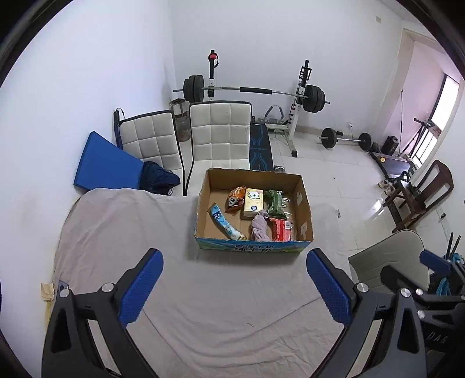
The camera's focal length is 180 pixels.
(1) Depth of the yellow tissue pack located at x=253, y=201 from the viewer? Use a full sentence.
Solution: The estimated depth of the yellow tissue pack located at x=253, y=201 from the camera is 596 mm.
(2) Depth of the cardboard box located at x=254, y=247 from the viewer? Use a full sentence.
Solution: The estimated depth of the cardboard box located at x=254, y=247 from the camera is 490 mm.
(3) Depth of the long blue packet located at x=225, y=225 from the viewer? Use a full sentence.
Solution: The estimated depth of the long blue packet located at x=225, y=225 from the camera is 560 mm.
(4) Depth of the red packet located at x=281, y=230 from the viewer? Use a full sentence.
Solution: The estimated depth of the red packet located at x=281, y=230 from the camera is 548 mm.
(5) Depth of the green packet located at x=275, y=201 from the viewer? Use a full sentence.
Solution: The estimated depth of the green packet located at x=275, y=201 from the camera is 590 mm.
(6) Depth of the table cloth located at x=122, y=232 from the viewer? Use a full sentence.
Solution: The estimated depth of the table cloth located at x=122, y=232 from the camera is 540 mm.
